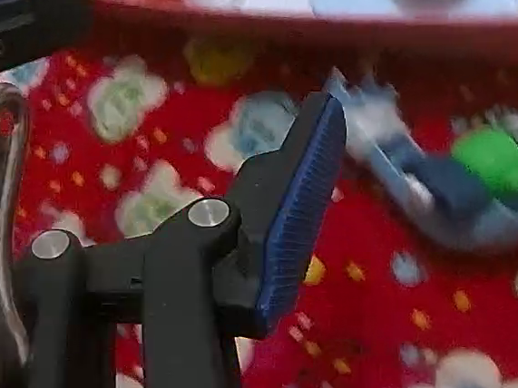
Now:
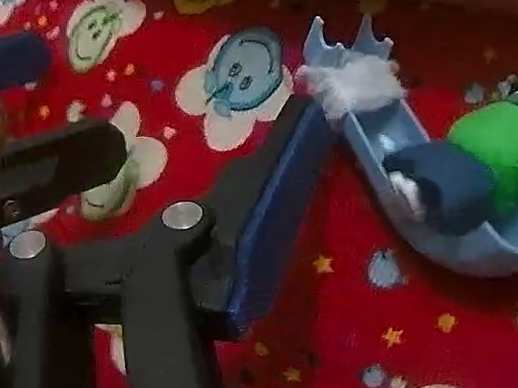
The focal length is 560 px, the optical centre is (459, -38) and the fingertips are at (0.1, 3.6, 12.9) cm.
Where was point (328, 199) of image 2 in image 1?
[354, 215]
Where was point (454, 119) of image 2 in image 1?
[448, 144]
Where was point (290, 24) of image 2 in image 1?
[300, 85]
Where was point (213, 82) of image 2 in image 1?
[239, 138]
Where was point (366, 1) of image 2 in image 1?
[363, 60]
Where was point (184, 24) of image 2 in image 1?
[204, 91]
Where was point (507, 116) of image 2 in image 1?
[493, 138]
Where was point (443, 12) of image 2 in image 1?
[425, 63]
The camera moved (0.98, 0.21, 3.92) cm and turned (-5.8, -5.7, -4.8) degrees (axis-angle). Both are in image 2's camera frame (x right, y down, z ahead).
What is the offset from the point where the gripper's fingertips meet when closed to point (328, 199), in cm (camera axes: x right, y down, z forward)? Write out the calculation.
In image 1: (354, 215)
Lens distortion: significant, but it mostly cancels in the depth
Without the rotation = (354, 215) rotated by (5.8, 5.7, 4.8) degrees = (396, 140)
Parallax in x = 396 − 328 = 68 px
Pixels from centre = 396 − 459 = -63 px
Depth = (focal length × move right − pixels from centre × move ahead) / parallax = (560 × 0.98 − (-63) × 3.92) / 68 = (548.8 − (-246.96)) / 68 = 795.76 / 68 = 11.7 cm
Right of the camera ≈ -3.0 cm
Down from the camera ≈ 5.4 cm
From the fingertips = (right, down, depth) − fingertips = (-3.0, 5.4, 11.7) − (0.1, 3.6, 12.9) = (-3.1, 1.8, -1.2) cm
If I closed now, would that point be between the fingertips? maybe
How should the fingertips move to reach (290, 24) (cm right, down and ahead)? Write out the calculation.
In image 1: (300, 85)
Lens distortion: small
Without the rotation = (300, 85) rotated by (5.8, 5.7, 4.8) degrees = (354, 14)
Parallax in x = 354 − 290 = 64 px
Pixels from centre = 354 − 459 = -105 px
Depth = (focal length × move right − pixels from centre × move ahead) / parallax = (560 × 0.98 − (-105) × 3.92) / 64 = (548.8 − (-411.6)) / 64 = 960.4 / 64 = 15.0 cm
Right of the camera ≈ -4.7 cm
Down from the camera ≈ 1.7 cm
From the fingertips = (right, down, depth) − fingertips = (-4.7, 1.7, 15.0) − (0.1, 3.6, 12.9) = (-4.8, -1.9, 2.1) cm
If I closed now, would that point be between the fingertips? no
